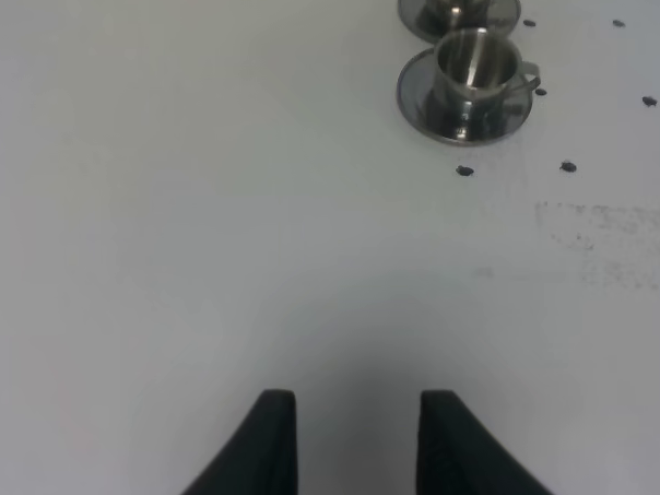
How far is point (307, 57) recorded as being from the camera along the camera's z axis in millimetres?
507

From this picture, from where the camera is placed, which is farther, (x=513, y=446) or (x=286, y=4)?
(x=286, y=4)

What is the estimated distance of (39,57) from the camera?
0.503m

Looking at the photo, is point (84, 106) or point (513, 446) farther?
point (84, 106)

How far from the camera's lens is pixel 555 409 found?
346 mm

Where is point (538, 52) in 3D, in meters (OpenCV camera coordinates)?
(0.160, -0.150, 0.512)

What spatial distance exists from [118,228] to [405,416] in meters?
0.208

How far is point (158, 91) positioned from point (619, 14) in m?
0.370

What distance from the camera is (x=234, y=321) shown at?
37.5cm

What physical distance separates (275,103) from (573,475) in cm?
30.8

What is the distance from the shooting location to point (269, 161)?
44.6 cm

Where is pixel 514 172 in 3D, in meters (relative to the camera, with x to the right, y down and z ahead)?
(0.123, -0.050, 0.442)

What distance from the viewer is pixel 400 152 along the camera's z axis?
0.452m

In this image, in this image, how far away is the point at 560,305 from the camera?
0.383 m

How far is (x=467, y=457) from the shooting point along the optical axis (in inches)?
3.68

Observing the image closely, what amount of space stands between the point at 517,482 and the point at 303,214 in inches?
13.33

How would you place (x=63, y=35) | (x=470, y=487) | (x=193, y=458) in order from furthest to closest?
1. (x=63, y=35)
2. (x=193, y=458)
3. (x=470, y=487)

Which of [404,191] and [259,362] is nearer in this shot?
[259,362]

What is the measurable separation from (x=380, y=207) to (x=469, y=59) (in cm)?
12.7

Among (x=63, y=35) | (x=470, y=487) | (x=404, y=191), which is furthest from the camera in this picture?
(x=63, y=35)

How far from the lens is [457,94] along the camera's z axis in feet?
1.444

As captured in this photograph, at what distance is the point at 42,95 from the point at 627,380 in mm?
424

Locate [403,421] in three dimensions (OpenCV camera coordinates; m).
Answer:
(0.038, 0.090, 0.342)
